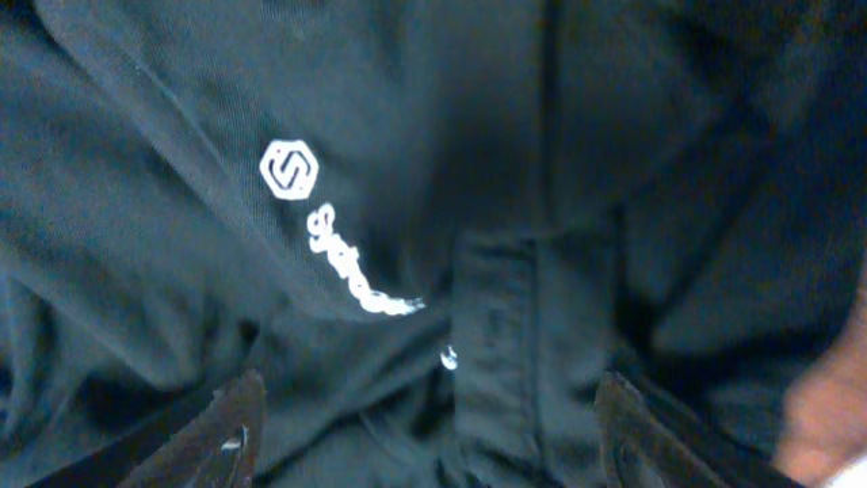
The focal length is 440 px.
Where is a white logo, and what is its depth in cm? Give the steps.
Location: (287, 164)
Opposite edges: (289, 141), (289, 199)
Size in pixels = 199 − 141 = 58 px
Physical size ≈ 2.1 cm
Depth = focal length × physical size ÷ size in pixels = 440 × 2.1 ÷ 58 = 15.9 cm
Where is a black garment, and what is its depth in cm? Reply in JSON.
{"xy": [591, 180], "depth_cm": 16.3}
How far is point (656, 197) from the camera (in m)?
0.17
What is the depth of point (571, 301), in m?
0.17
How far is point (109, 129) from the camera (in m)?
0.16
